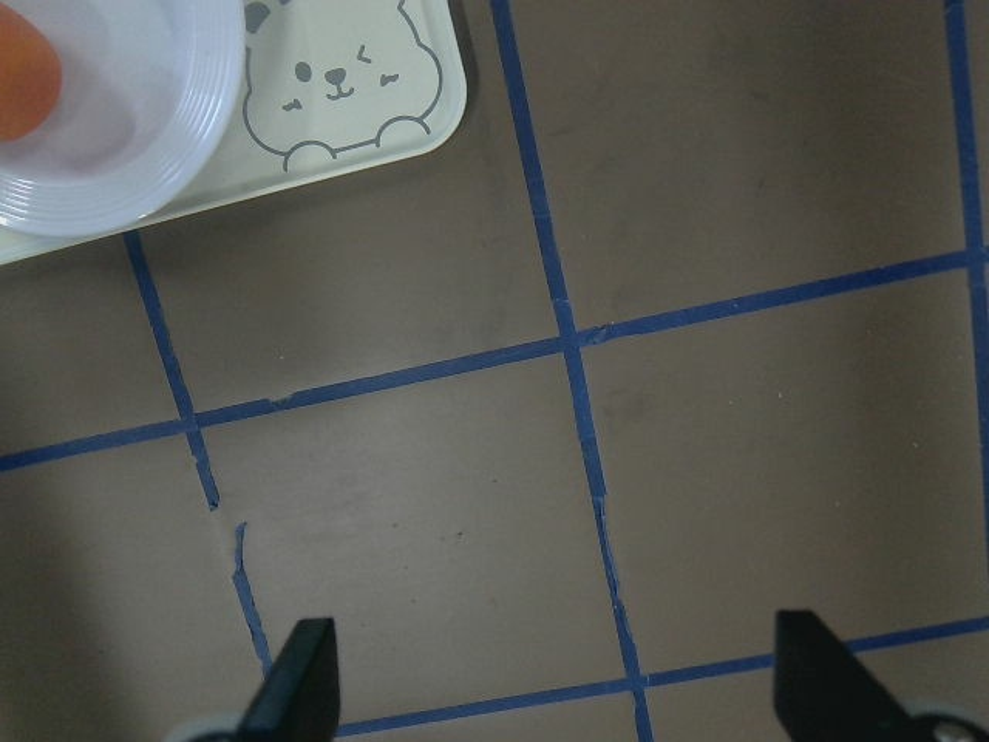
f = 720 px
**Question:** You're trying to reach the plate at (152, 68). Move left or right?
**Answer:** left

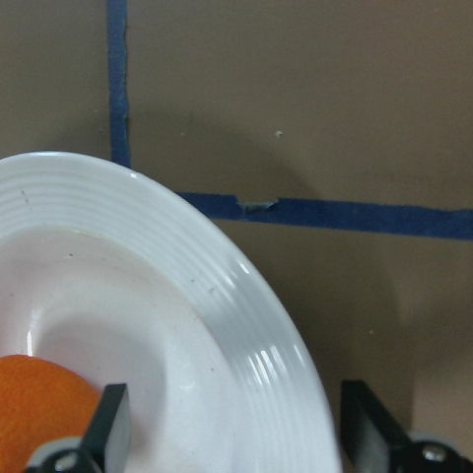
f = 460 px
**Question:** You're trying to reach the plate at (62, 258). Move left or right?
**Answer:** left

